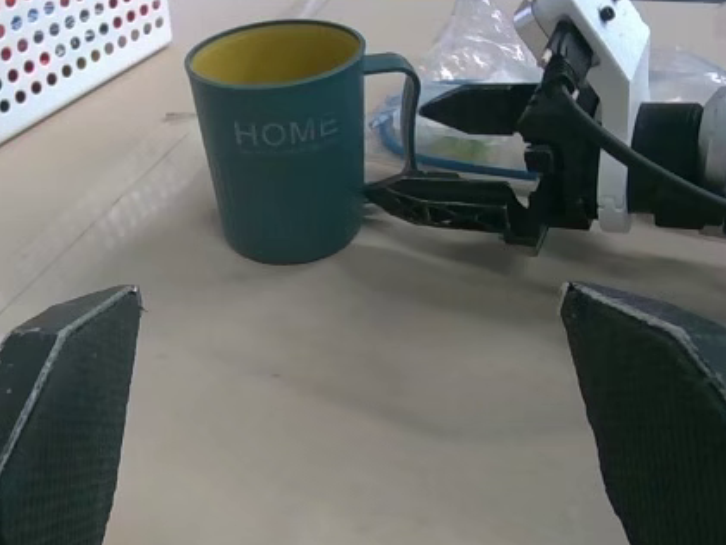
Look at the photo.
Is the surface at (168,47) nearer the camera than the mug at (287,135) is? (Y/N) N
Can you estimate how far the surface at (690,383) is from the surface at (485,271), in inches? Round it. 10 inches
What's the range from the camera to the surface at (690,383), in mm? 74 millimetres
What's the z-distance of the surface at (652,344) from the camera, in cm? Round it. 8 centimetres
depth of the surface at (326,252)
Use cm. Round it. 33 centimetres
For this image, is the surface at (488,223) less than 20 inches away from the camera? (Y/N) Y
